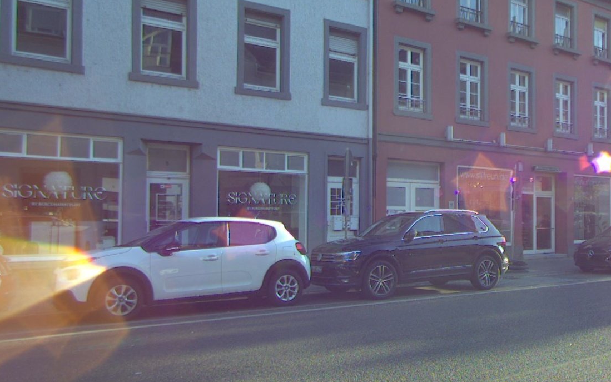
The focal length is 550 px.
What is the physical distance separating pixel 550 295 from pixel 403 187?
742cm

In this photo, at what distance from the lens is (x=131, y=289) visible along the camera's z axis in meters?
8.36

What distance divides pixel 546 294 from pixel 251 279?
17.2 feet

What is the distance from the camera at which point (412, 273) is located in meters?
10.3

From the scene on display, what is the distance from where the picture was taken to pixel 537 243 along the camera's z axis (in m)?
19.2

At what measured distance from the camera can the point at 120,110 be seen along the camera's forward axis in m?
12.6

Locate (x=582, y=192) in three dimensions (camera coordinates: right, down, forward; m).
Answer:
(11.69, 0.05, 21.66)

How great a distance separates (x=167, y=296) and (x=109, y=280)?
84 centimetres

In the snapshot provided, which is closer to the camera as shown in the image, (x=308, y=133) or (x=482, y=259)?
(x=482, y=259)

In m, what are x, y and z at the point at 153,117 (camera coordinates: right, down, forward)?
(-3.30, -1.57, 12.90)

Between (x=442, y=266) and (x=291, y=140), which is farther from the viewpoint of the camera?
(x=291, y=140)

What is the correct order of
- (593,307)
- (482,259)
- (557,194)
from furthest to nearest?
(557,194) → (482,259) → (593,307)

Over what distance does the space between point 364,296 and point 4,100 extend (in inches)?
310

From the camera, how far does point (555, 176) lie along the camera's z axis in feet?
63.9

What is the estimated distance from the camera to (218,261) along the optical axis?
8.96 m

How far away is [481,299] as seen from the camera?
893 cm

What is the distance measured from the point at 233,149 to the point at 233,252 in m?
5.28

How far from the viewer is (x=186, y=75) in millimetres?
13250

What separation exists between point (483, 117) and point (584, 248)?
5235 mm

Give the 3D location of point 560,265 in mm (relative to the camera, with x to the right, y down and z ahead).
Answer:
(7652, 2162, 15512)

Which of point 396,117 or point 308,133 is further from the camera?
point 396,117

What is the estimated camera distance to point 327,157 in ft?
49.4

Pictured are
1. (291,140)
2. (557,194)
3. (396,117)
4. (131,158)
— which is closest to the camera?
(131,158)
